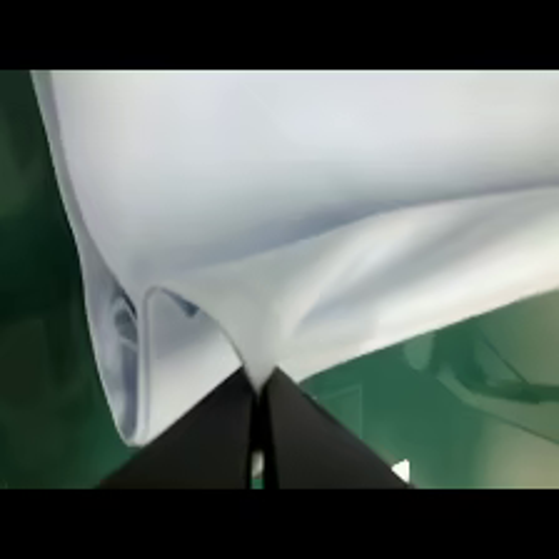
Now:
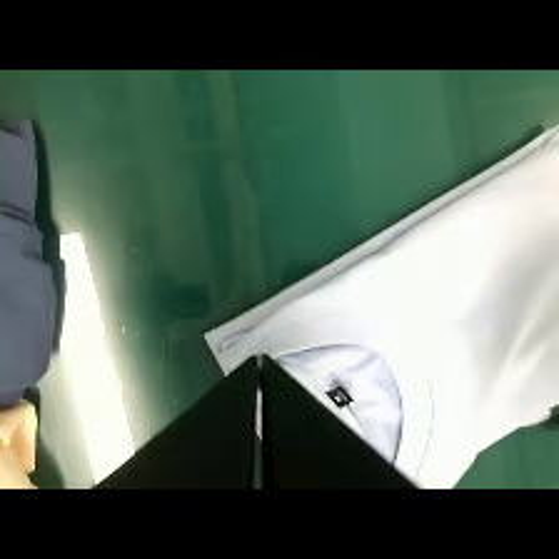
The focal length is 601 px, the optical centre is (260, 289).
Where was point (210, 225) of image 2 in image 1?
out of view
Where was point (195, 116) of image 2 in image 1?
out of view
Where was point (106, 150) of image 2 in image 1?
out of view
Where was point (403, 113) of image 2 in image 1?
out of view
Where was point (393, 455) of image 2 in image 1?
[349, 307]
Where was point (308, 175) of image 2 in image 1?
out of view
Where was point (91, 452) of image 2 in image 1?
out of view
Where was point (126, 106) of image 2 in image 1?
out of view
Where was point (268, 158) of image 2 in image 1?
out of view
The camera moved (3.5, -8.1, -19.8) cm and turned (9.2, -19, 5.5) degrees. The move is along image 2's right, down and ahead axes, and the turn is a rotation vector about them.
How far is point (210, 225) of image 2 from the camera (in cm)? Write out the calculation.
In image 1: out of view, so can't triangulate
Depth ≈ 45.0 cm
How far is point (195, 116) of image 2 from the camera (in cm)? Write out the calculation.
In image 1: out of view, so can't triangulate
Depth ≈ 44.9 cm
